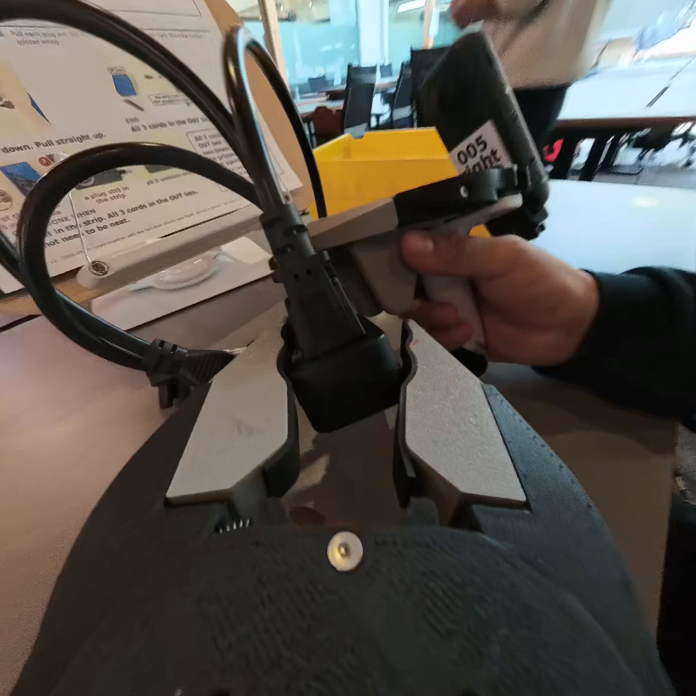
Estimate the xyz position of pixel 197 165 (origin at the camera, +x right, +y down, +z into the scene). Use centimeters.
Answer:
(-6.3, -7.6, 12.2)

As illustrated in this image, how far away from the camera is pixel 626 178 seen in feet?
8.51

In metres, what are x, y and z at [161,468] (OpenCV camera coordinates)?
(-0.043, 0.028, 0.067)

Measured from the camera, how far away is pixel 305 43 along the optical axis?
4.60 meters

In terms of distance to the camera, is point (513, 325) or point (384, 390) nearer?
point (384, 390)

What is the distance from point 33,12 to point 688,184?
153.83 inches

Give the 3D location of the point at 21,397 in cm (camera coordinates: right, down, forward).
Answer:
(-29.3, 4.4, 26.2)

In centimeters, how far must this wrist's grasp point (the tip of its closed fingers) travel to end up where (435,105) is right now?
16.2

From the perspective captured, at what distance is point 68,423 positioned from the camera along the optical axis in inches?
9.21

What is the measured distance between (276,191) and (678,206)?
24.01 inches

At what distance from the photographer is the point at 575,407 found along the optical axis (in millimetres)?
203

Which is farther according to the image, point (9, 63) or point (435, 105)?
point (9, 63)

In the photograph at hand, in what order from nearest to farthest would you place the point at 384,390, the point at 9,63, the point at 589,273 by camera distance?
the point at 384,390
the point at 589,273
the point at 9,63

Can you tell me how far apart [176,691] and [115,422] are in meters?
0.25

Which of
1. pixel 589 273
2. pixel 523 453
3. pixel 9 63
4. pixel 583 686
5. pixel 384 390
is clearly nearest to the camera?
pixel 583 686

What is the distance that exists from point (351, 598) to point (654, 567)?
183 millimetres

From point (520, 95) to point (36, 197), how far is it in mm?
1465

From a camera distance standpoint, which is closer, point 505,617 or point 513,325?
point 505,617

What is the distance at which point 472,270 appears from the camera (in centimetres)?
16.5

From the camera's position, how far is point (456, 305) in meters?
0.19

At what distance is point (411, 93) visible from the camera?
300.5 cm

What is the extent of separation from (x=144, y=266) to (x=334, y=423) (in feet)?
0.80

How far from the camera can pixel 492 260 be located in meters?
0.16

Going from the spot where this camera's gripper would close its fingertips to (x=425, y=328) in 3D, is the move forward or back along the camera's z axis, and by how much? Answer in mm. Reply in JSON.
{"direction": "forward", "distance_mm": 47}

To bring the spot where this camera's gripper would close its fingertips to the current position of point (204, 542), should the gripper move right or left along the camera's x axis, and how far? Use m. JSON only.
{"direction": "left", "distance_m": 0.025}

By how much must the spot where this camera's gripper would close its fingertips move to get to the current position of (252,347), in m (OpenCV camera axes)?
(-0.036, 0.014, -0.044)

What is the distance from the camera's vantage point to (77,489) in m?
0.19
